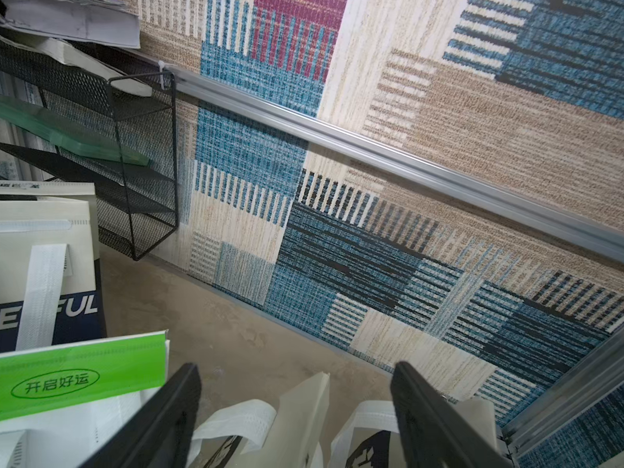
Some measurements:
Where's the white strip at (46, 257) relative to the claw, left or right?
The white strip at (46, 257)? left.
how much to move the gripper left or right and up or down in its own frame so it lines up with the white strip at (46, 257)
It's 23.8 cm to the left and 4.4 cm down in the gripper's frame.
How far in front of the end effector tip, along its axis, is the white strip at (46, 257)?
14.8 cm ahead.
